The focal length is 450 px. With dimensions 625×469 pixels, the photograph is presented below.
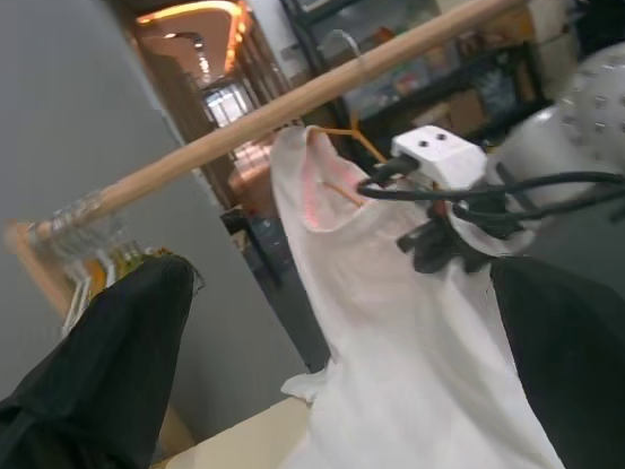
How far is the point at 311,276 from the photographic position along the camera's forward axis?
461 millimetres

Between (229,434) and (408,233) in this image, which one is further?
(229,434)

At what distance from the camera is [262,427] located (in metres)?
0.515

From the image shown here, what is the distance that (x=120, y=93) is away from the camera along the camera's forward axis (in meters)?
0.891

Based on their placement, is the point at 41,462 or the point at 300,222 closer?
the point at 41,462

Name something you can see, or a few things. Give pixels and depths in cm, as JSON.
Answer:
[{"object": "wooden rail", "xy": [285, 105], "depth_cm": 43.9}]

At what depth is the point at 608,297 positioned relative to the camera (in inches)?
2.90

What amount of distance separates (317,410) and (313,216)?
199mm

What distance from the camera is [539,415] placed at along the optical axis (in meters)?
0.087

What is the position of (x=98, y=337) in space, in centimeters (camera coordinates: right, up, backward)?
(-3.2, -1.5, -6.6)

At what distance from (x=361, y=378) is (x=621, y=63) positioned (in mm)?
336

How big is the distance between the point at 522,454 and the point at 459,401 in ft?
0.204

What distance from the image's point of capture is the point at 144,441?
0.072m

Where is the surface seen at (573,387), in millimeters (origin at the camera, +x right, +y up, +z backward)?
(45, -26, -77)

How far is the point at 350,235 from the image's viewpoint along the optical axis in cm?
43.7

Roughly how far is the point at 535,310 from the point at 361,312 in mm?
387

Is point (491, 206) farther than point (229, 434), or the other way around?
point (229, 434)

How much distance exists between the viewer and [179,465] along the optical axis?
52.2cm
